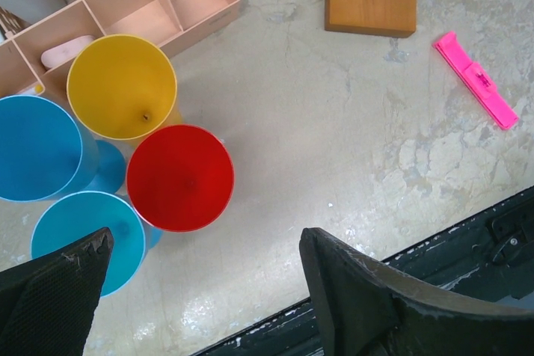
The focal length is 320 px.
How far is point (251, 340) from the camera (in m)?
0.405
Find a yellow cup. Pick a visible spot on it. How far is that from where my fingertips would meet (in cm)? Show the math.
Where the fingertips would meet: pixel (212, 234), depth ≈ 14.8 cm
Yellow cup: pixel (123, 77), depth ≈ 29.9 cm
Forward = object depth − fingertip depth = 29.9 − 14.8 = 15.1 cm
Right of the fingertips ≈ -9.2 cm
Down from the fingertips ≈ -12.0 cm
Straight-line distance = √(forward² + right² + down²) = √(15.1² + (-9.2)² + (-12.0)²) = 21.4 cm
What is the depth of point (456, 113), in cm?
44.7
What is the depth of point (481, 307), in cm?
6.2
